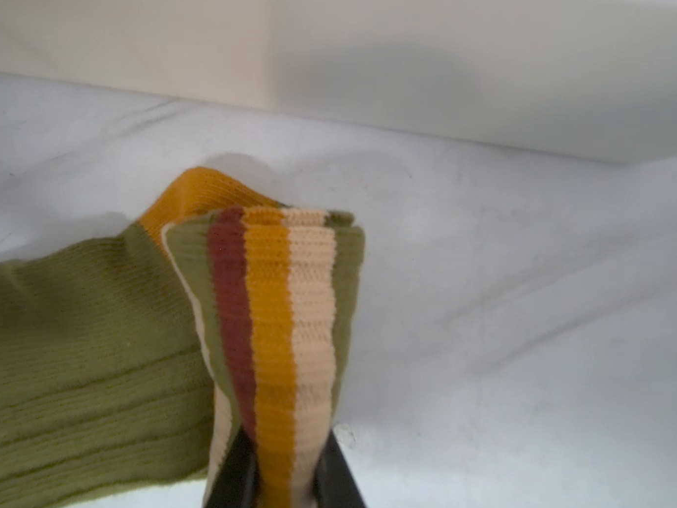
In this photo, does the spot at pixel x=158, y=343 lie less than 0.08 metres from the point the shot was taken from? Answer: no
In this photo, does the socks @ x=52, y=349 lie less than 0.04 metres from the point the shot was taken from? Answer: no
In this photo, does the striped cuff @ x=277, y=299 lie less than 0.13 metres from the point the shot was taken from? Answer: yes
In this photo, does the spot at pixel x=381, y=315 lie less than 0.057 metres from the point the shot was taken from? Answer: no
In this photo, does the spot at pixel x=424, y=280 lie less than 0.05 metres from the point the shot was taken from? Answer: no
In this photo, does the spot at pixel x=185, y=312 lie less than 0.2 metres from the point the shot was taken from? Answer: yes
